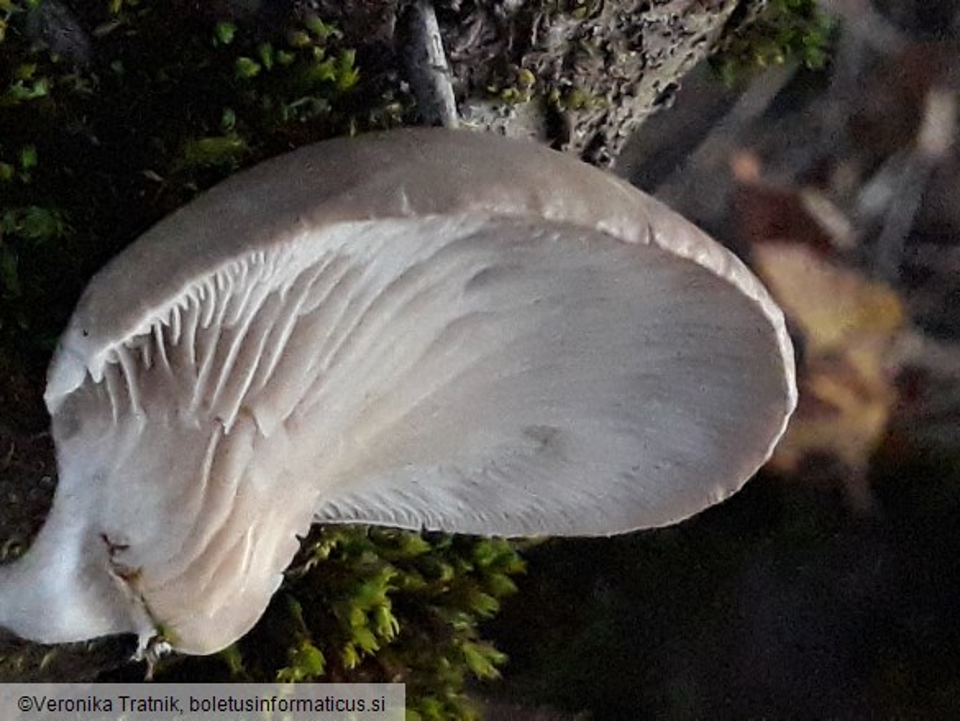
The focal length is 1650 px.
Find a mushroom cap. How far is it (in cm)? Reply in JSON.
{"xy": [396, 373], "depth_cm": 15.8}
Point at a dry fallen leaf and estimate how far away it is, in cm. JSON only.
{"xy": [836, 360], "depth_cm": 27.6}
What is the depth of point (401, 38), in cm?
16.7
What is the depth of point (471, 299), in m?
0.153
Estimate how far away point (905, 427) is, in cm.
27.5
